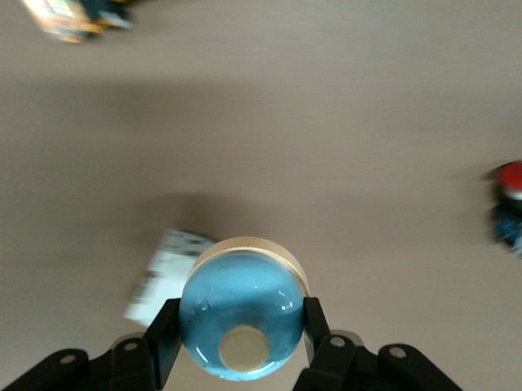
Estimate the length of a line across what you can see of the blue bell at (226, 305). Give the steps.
True span ≈ 5.3 cm
Opposite edges: (181, 298), (302, 319)
Span in pixels = sqrt((302 - 181)^2 + (319 - 298)^2) = 123 px
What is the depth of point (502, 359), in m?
0.363
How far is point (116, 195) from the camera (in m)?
0.249
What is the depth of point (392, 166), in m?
0.259
